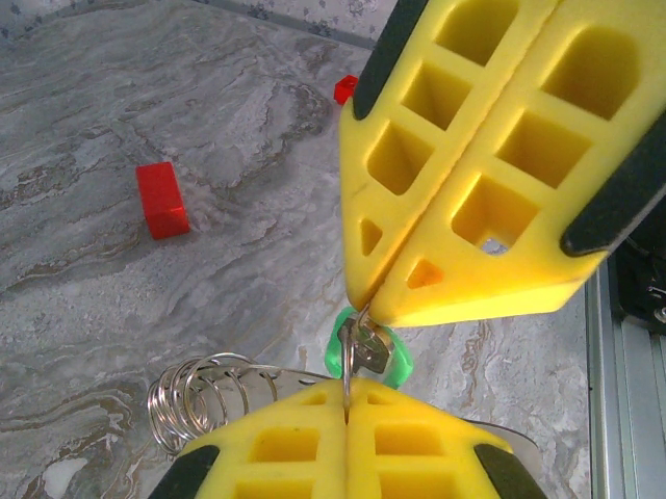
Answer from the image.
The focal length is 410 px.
Operator: In an image editor, if I drag the whisk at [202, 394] horizontally until it overlaps the gripper, which direction, left or right, do I drag?
A. left
B. right
Robot: B. right
Operator: Someone sees this photo directly on a screen. Which half, right or left, should they look at to find the whisk?
A. right
B. left
Robot: B. left
Operator: Where should a robot be, right or left of the red block at [164, 212], to push it away from the side edge of the picture it's nearest?
A. left
B. right
Robot: A. left
